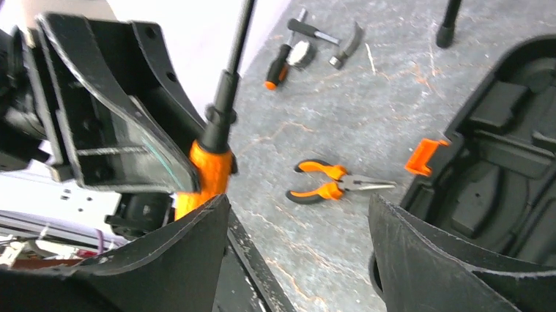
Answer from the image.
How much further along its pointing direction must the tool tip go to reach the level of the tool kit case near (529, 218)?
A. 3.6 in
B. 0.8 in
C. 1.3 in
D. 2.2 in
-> C. 1.3 in
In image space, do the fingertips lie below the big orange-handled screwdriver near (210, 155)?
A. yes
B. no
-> A. yes
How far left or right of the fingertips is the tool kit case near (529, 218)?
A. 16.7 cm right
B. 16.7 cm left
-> A. 16.7 cm right
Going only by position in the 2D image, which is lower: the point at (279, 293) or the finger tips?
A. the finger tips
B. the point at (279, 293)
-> B. the point at (279, 293)
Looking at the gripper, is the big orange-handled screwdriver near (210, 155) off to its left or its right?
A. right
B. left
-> B. left
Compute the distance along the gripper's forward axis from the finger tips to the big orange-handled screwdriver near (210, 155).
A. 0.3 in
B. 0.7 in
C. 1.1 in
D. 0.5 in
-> C. 1.1 in
